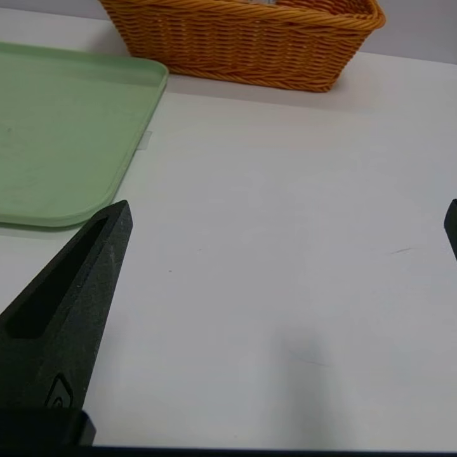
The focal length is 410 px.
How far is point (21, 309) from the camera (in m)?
0.078
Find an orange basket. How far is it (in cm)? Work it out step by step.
Position in the image: (248, 44)
Edge pixels: (126, 46), (360, 46)
Apparent span = 360 - 126 = 234 px
Real span ≈ 24.5 cm
Distance from the camera = focal length * real span / apparent span = 410 * 24.5 / 234 = 42.9 cm
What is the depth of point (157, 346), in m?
0.207
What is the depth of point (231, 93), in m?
0.436
